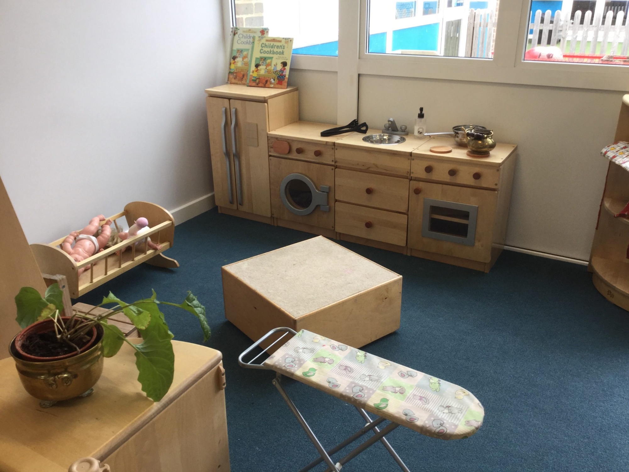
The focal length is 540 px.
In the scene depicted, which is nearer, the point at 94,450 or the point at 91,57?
the point at 94,450

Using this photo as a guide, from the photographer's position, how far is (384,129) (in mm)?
3666

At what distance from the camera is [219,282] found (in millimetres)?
3199

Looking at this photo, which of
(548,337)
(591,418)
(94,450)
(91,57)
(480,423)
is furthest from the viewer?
(91,57)

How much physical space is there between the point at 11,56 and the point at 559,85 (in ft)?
9.82

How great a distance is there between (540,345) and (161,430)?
75.6 inches

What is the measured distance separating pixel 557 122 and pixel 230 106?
2.15 m

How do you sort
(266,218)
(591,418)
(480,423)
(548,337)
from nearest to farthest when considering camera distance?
(480,423) → (591,418) → (548,337) → (266,218)

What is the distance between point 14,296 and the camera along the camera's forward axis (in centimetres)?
157

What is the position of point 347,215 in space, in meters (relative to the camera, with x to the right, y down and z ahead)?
(0.22, -0.14, 3.63)

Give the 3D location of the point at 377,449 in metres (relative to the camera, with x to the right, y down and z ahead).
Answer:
(0.23, 0.80, 2.01)

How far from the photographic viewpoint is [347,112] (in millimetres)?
3877

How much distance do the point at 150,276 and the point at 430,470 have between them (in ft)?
6.76

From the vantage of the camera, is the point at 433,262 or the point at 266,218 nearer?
the point at 433,262

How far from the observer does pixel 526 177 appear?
339 cm

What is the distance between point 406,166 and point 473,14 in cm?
101

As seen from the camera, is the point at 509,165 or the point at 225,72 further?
the point at 225,72

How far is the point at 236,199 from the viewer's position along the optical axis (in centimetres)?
411

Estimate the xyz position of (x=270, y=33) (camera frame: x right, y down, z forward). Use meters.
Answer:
(-0.33, -1.53, 4.09)

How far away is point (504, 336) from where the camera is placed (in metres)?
2.67

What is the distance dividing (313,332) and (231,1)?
2.98 m

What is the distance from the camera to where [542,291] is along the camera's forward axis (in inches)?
120

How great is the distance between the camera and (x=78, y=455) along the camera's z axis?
117cm
